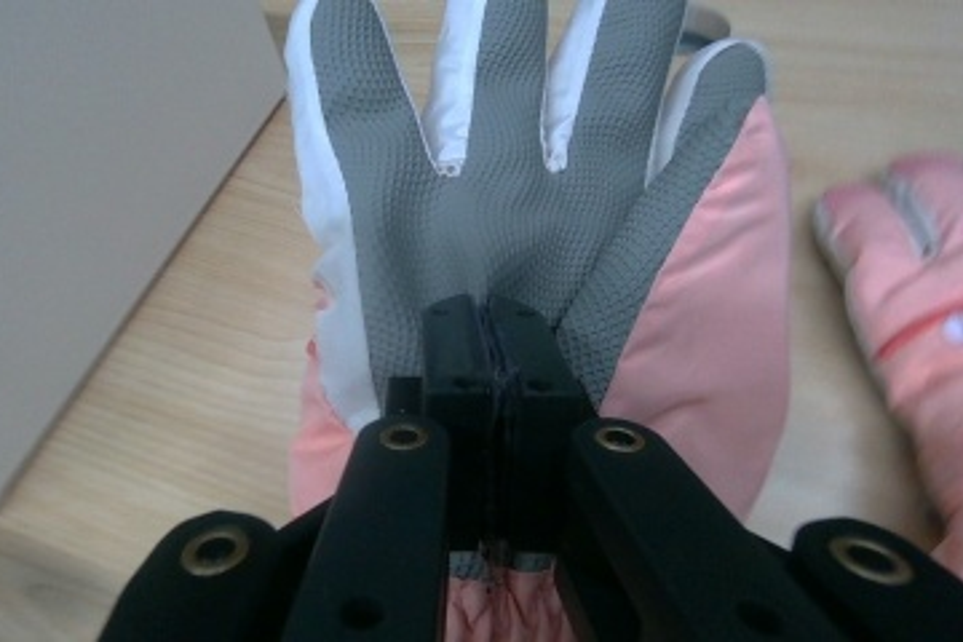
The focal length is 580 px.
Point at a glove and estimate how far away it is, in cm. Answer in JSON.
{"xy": [576, 193], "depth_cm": 14.2}
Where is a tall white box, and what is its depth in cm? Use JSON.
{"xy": [60, 116], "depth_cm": 22.7}
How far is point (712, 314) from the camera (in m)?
0.12
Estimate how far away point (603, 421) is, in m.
0.08
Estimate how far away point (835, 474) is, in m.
0.20
